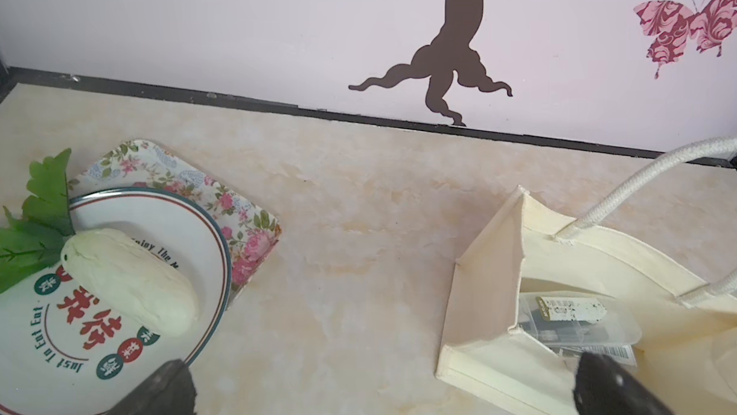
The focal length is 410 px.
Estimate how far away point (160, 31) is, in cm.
50.6
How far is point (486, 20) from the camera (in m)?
0.545
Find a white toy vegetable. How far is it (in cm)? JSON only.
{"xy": [107, 263], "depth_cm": 32.7}
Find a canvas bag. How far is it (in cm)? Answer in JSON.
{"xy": [538, 250], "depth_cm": 37.6}
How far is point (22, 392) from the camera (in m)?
0.294
